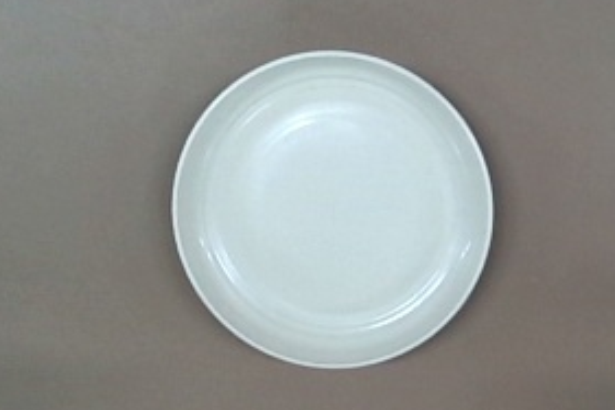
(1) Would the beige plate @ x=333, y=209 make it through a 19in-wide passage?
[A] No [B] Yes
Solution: B
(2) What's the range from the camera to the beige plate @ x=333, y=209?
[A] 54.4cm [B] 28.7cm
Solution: A
